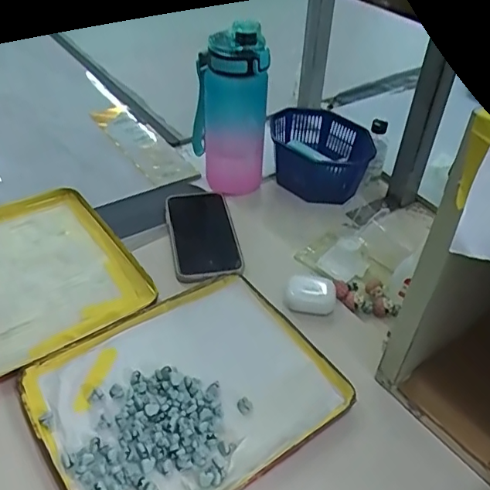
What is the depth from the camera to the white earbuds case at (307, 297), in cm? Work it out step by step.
Edge pixels: (284, 295), (336, 295)
True size across the view ≈ 5.6 cm
Apparent size = 336 − 284 = 52 px
Focal length ≈ 520 px
Distance = focal length × true size ÷ apparent size = 520 × 5.6 ÷ 52 = 56.0 cm
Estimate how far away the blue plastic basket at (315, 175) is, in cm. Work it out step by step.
Edge pixels: (274, 152), (376, 152)
True size across the view ≈ 14.7 cm
Apparent size = 376 − 274 = 102 px
Distance = focal length × true size ÷ apparent size = 520 × 14.7 ÷ 102 = 74.9 cm
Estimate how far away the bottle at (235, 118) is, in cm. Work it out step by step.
Edge pixels: (235, 21), (225, 194)
True size across the view ≈ 22.8 cm
Apparent size = √((235 − 225)² + (194 − 21)²) = 173 px
Distance = focal length × true size ÷ apparent size = 520 × 22.8 ÷ 173 = 68.5 cm
